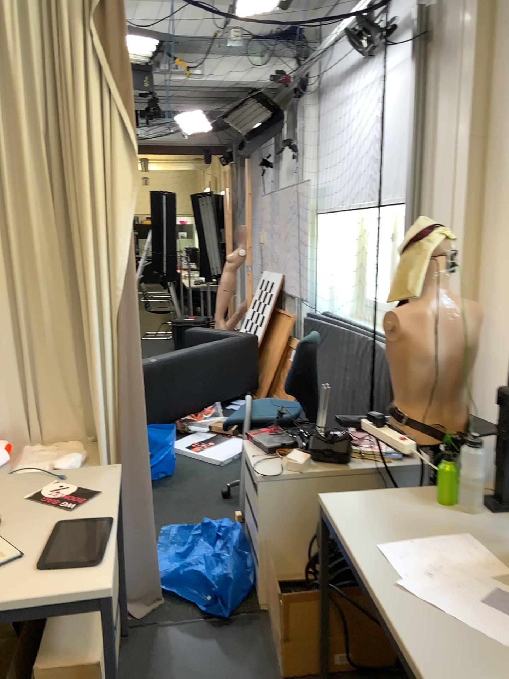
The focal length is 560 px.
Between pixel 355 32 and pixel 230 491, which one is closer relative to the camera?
pixel 355 32

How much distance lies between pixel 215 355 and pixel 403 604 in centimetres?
369

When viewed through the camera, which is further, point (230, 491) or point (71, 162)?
point (230, 491)

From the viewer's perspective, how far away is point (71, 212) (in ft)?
7.54

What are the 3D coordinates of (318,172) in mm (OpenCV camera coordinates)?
(517, -1274, 4508)

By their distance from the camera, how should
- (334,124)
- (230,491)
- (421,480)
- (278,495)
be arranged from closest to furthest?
(421,480) → (278,495) → (230,491) → (334,124)

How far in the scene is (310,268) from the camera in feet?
15.5

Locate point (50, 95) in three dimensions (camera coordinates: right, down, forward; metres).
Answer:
(-0.77, -0.90, 2.15)

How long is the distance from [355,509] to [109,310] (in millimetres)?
1196

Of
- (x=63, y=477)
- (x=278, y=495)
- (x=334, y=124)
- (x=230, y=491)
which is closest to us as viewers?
(x=63, y=477)

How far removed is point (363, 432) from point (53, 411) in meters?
1.37

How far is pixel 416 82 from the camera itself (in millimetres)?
2771

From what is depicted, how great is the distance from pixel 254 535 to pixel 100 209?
148 cm

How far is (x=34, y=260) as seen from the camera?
91.1 inches

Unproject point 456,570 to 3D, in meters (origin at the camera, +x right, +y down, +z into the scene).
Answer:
(0.53, 0.62, 1.48)

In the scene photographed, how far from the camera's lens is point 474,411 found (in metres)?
2.45

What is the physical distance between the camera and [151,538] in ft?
8.06

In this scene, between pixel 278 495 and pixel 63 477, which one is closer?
pixel 63 477

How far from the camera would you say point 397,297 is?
6.88 feet

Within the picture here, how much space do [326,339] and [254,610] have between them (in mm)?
2208

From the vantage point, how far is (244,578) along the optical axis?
2461 mm

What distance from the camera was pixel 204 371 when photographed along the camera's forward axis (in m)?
4.86

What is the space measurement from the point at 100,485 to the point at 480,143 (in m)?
2.01
